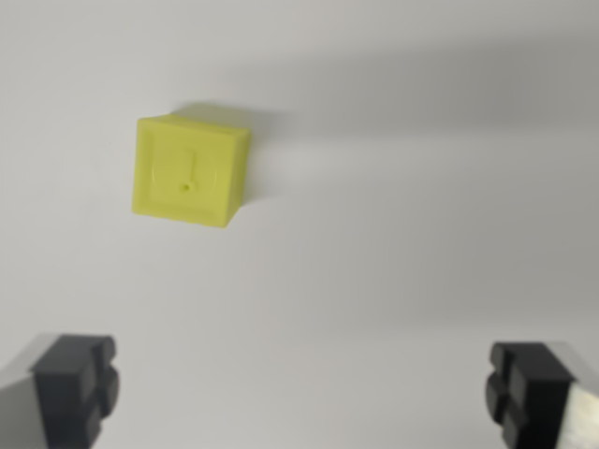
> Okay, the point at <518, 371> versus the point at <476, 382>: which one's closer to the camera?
The point at <518, 371>
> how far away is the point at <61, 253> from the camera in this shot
335 millimetres
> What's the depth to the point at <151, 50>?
300 millimetres
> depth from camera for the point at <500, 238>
330 millimetres
